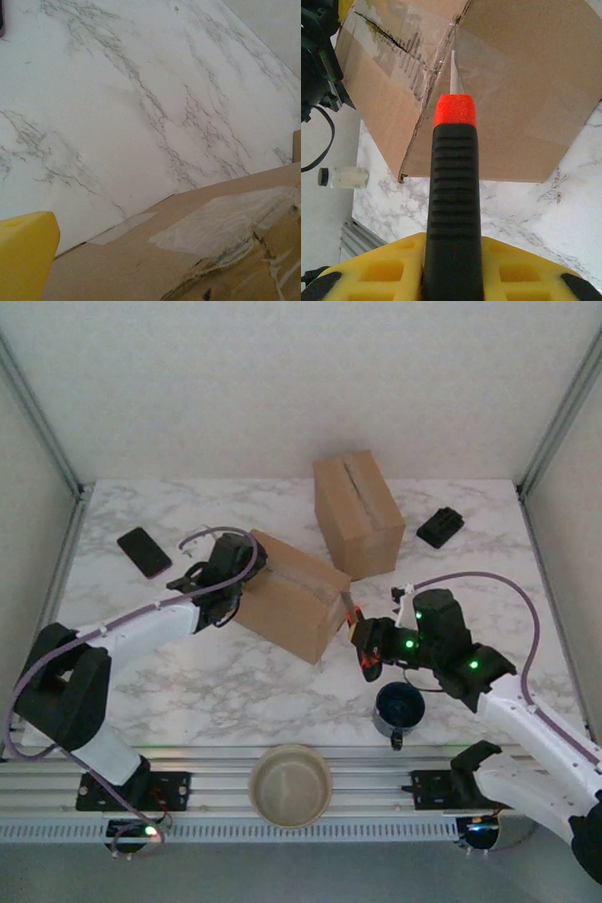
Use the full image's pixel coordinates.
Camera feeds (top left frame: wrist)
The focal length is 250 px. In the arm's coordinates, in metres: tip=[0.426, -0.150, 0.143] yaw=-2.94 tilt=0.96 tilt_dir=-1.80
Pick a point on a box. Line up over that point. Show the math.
Box: pixel (230, 250)
Spot straight below the gripper: (100, 227)
Gap right in the image ≈ 0.004 m
Gap up in the image ≈ -0.008 m
Image right, in the arm's axes = (cos(yaw), sin(yaw)) = (cos(-2.94), sin(-2.94)) = (-0.980, -0.200)
Image up, in the arm's axes = (-sin(yaw), cos(yaw)) = (0.200, -0.980)
Move = gap right × image right + gap up × image up = 0.004 × (-0.980, -0.200) + (-0.008) × (0.200, -0.980) = (-0.006, 0.007) m
New position = tip + move = (0.426, -0.150) + (-0.006, 0.007) = (0.420, -0.143) m
Distance to move = √((-0.006)² + 0.007²) = 0.009 m
Lined up before moving (within 0.02 m)? 0.009 < 0.02, so yes
